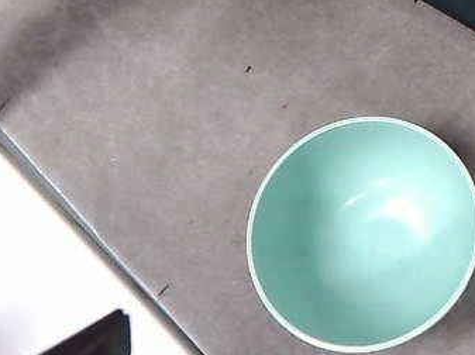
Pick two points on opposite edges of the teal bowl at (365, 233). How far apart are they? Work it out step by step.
Real span ~ 11.9 cm
Edge pixels: (365, 117), (365, 352)
Apparent span = 352 - 117 = 235 px
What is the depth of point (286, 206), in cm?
34.8
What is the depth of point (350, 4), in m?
0.43
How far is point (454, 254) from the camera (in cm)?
32.4
